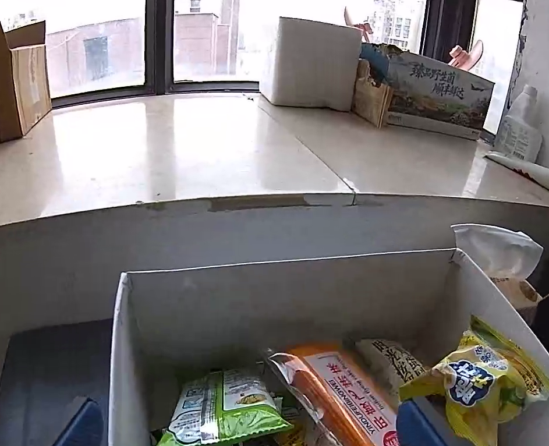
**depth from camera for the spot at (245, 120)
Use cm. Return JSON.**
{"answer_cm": 55.6}

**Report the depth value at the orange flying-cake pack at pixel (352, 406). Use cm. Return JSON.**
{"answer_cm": 20.9}

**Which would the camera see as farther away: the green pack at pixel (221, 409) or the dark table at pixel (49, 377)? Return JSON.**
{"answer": "dark table"}

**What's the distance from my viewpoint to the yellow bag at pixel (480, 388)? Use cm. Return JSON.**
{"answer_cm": 19.3}

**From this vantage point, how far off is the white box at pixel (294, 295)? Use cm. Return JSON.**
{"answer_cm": 27.1}

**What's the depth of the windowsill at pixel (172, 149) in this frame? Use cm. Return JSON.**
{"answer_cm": 41.5}

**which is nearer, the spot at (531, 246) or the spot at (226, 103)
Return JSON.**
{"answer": "spot at (531, 246)"}

